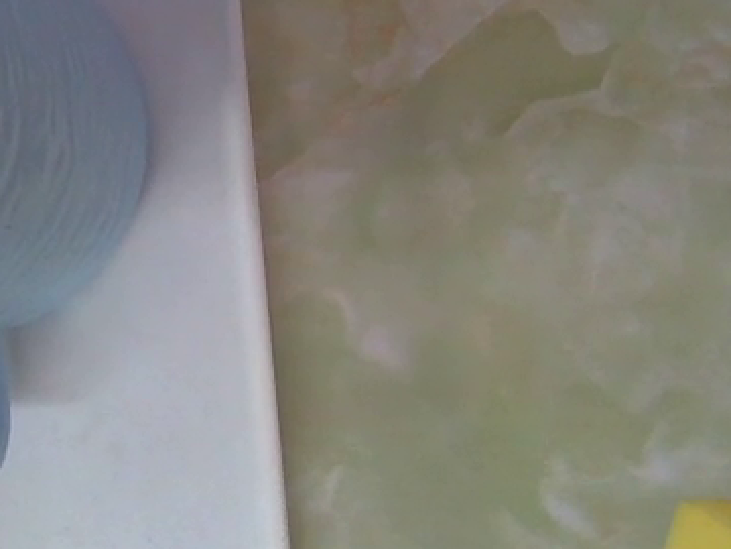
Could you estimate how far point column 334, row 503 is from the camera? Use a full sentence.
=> Looking through the camera, point column 334, row 503 is about 21.1cm away.
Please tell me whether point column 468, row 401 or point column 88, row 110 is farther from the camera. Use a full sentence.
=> Of the two, point column 468, row 401 and point column 88, row 110, the farther is point column 468, row 401.
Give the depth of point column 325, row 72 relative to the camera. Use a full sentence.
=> Along the camera's viewing axis, point column 325, row 72 is 20.7cm out.
